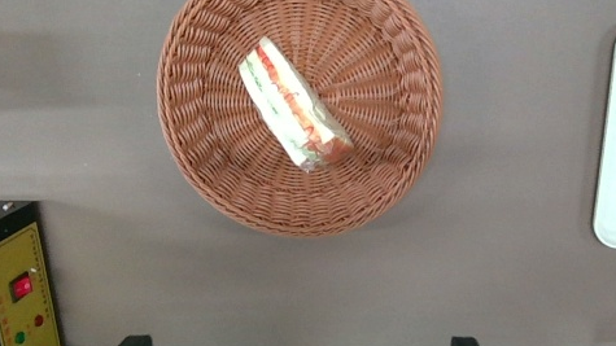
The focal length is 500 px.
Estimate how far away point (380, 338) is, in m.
0.66
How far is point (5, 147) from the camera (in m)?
0.59
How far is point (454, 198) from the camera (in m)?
0.60
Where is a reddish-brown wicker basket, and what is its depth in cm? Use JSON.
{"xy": [349, 33], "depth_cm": 53.7}
